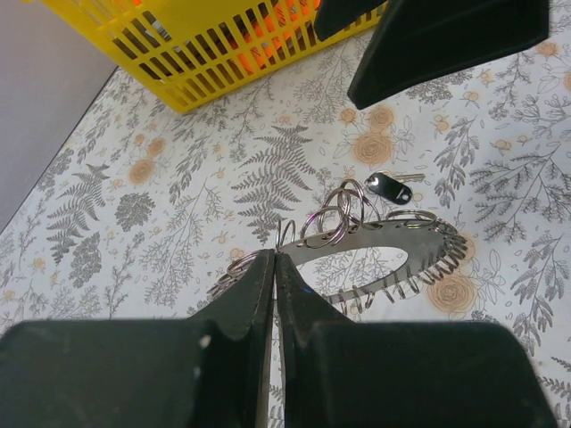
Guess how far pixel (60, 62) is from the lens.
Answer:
Approximately 21.5 inches
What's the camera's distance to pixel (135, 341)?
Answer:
Approximately 1.3 inches
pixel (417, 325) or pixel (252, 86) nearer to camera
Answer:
Pixel (417, 325)
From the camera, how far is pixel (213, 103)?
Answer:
Approximately 19.5 inches
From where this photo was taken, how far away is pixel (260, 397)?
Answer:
Approximately 2.4 inches
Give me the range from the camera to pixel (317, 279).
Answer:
Approximately 14.1 inches
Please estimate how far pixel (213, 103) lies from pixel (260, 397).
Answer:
Approximately 19.1 inches
